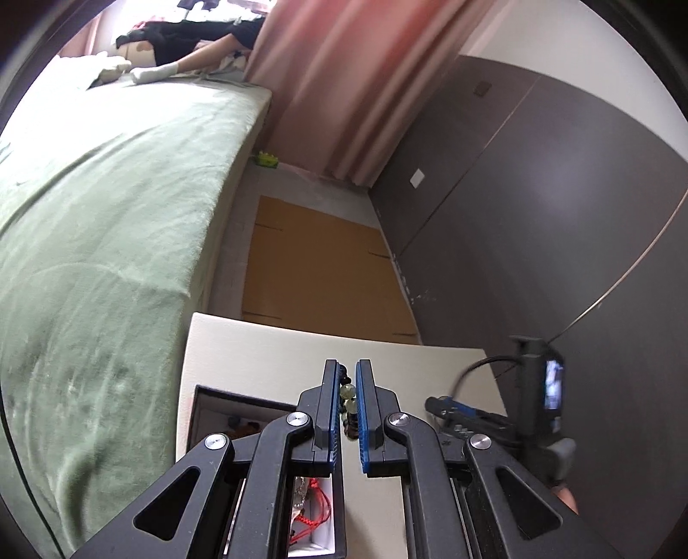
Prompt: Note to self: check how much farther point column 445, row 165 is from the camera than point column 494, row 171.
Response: 246 mm

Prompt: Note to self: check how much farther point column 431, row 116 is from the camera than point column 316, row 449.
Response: 1091 mm

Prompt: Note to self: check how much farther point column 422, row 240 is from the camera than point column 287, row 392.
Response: 913 mm

